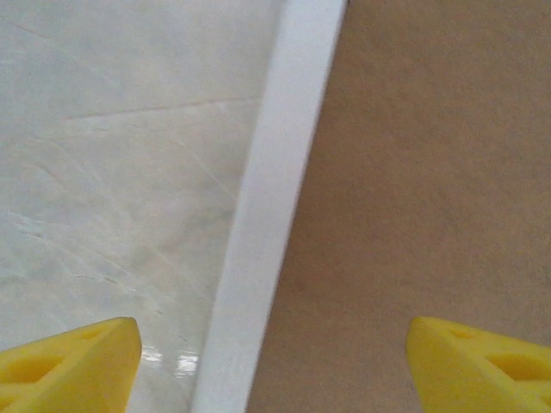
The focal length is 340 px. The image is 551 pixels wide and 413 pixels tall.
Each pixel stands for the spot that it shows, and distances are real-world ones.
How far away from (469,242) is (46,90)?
19.4 centimetres

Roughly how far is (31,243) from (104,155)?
0.045 m

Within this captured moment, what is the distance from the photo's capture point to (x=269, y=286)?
138 millimetres

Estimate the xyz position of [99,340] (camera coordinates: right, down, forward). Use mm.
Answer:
(-38, 30, 75)

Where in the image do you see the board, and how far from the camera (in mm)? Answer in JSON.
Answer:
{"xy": [430, 172], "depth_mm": 155}

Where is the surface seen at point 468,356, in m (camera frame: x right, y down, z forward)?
(0.040, 0.030, 0.067)

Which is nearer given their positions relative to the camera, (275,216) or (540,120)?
(275,216)

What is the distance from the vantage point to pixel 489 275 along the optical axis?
6.58 inches

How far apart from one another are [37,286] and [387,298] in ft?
0.495

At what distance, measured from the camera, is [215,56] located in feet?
0.436

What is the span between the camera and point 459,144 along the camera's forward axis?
15.5 centimetres

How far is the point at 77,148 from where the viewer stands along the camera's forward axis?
0.129 m

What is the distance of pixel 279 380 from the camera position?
155 millimetres

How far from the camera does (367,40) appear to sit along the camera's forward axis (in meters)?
0.142

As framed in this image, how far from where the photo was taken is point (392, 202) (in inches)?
6.04

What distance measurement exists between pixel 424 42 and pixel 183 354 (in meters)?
0.172

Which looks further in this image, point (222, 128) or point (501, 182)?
point (501, 182)

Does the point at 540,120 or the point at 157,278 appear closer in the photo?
the point at 157,278
